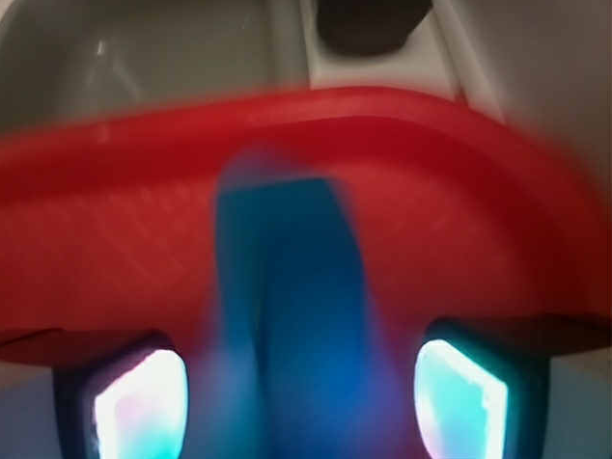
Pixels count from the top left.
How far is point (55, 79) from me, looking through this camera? I'd estimate 18.5 centimeters.
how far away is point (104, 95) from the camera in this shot I'd say 19.0 centimeters.
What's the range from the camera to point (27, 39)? The camera is 16.8 centimeters from point (27, 39).
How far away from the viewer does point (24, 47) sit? Point (24, 47) sits about 16.7 centimeters away.
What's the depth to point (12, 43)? It's 15.9 centimeters away.
